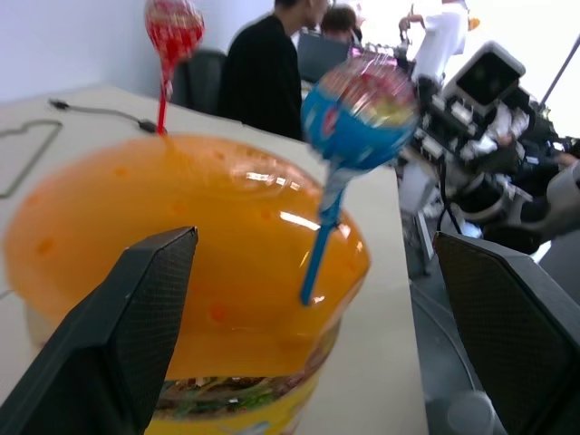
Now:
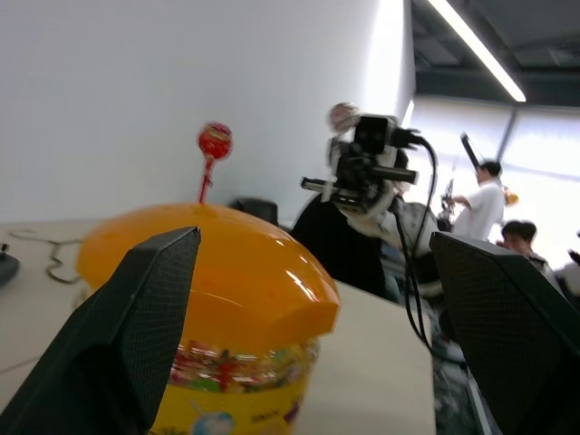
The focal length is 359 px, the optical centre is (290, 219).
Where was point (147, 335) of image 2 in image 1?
on the gripper
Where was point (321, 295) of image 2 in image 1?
moved
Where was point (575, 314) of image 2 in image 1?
on the gripper
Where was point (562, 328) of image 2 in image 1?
on the gripper
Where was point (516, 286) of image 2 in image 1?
on the gripper
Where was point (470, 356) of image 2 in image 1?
on the gripper
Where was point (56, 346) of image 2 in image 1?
on the gripper
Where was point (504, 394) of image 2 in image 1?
on the gripper
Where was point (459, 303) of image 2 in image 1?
on the gripper
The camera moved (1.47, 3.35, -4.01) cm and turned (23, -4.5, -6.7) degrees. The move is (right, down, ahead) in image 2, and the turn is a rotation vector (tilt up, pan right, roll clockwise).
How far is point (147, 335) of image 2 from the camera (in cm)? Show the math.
In image 1: it moves with the camera, so can't triangulate
Depth by eye ≈ 6.8 cm
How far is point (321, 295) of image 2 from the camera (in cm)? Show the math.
In image 1: it moved, so can't triangulate
Depth by eye ≈ 20.3 cm
